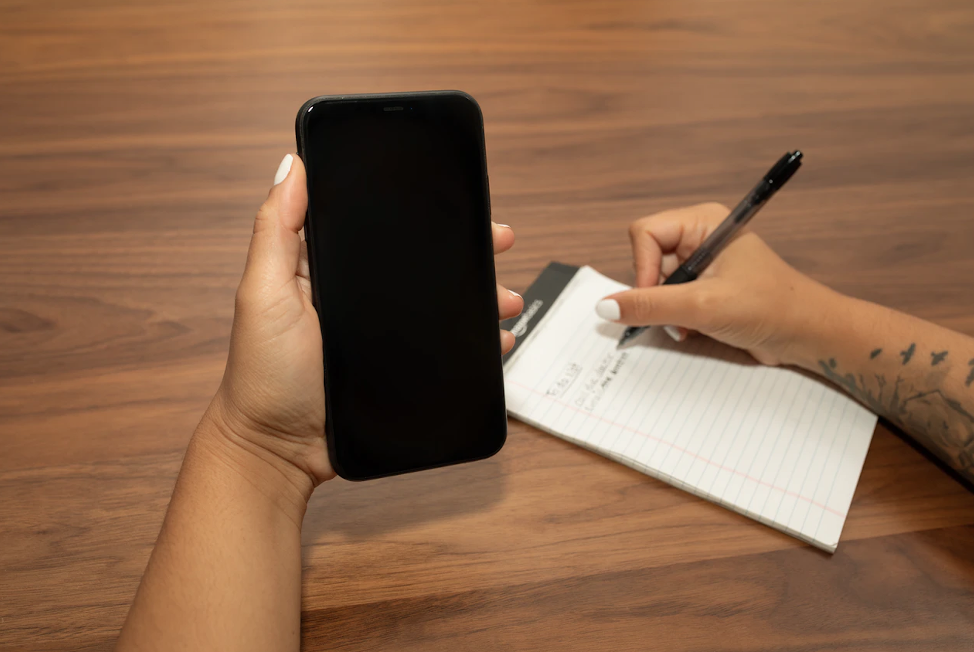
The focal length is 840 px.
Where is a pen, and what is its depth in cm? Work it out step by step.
Location: (728, 227)
Opposite edges: (617, 346), (799, 151)
Size in the image = sqrt((799 - 617)^2 + (346 - 151)^2) = 267 px
Real size: about 12.9 cm
Depth = focal length * real size / size in the image = 840 * 12.9 / 267 = 40.6 cm
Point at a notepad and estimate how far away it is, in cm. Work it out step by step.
Location: (688, 410)
Opposite edges: (504, 325), (854, 485)
Size in the image = sqrt((854 - 504)^2 + (485 - 325)^2) = 385 px
Real size: about 17.7 cm
Depth = focal length * real size / size in the image = 840 * 17.7 / 385 = 38.6 cm
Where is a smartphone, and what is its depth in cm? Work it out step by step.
Location: (404, 281)
Opposite edges: (390, 93), (419, 468)
Size in the image = sqrt((419 - 390)^2 + (468 - 93)^2) = 376 px
Real size: about 14.8 cm
Depth = focal length * real size / size in the image = 840 * 14.8 / 376 = 33.1 cm
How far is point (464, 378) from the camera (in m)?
0.34
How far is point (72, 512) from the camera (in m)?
0.34
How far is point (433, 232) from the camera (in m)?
0.34
